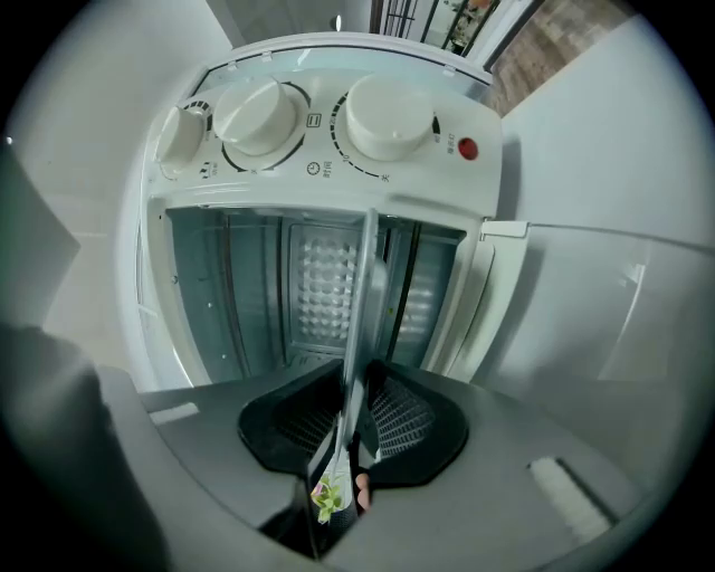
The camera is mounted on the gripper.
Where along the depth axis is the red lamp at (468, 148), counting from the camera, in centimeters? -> 6.2 cm
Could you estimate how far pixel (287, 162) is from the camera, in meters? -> 0.065 m
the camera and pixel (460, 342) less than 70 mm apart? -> No
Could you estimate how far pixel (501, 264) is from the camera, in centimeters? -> 6.5 cm
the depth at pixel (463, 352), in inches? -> 3.4 in
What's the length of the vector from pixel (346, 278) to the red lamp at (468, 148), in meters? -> 0.295 m
